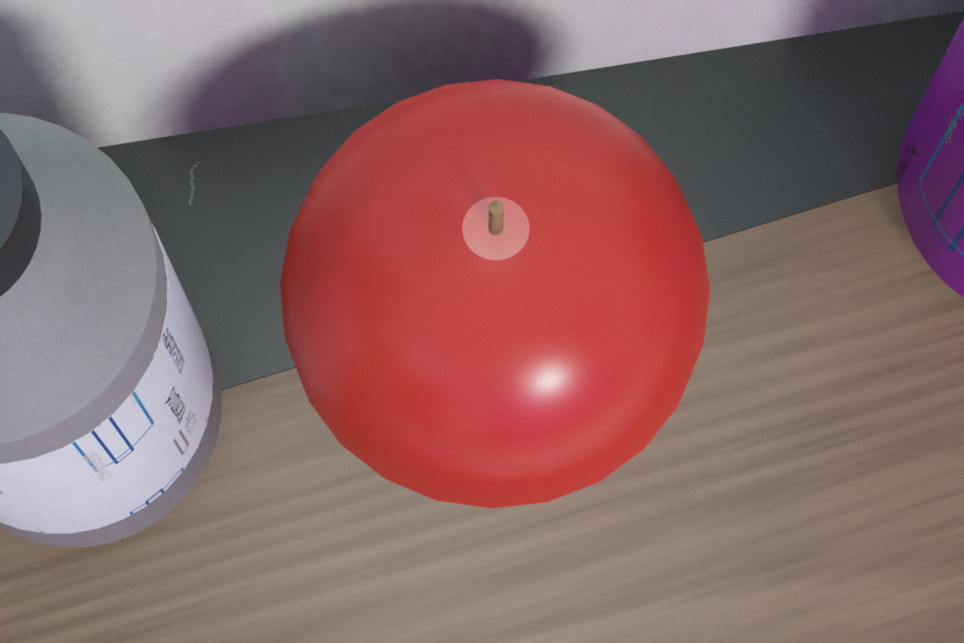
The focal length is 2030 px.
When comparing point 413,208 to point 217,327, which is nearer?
point 413,208

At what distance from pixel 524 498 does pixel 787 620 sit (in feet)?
0.22

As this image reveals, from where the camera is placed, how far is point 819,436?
1.338 ft

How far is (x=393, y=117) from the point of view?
363 mm

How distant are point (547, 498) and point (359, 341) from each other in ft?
0.16

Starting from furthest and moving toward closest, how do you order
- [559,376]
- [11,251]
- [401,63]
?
[401,63], [559,376], [11,251]

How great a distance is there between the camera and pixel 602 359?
1.132 feet

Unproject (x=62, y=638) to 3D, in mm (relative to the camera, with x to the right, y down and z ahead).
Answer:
(-82, 62, 396)

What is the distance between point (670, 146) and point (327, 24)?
0.266ft

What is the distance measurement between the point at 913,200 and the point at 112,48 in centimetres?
16.0

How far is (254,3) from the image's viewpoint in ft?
1.23

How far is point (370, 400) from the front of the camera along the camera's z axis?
0.35 metres

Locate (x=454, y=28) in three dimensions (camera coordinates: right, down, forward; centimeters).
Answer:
(-0.5, -5.8, 40.0)

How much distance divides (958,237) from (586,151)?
0.08 m

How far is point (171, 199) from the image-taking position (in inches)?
16.62

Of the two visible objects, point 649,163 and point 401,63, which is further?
point 401,63

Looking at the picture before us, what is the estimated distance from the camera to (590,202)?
347 millimetres

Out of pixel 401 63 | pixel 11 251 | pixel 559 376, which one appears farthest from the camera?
pixel 401 63

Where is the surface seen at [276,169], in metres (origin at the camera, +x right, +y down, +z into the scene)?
(-0.043, -0.032, 0.424)

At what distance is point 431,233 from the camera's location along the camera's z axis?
344mm

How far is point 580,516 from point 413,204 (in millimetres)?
88

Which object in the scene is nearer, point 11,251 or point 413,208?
point 11,251

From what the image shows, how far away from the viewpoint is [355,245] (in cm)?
34.8
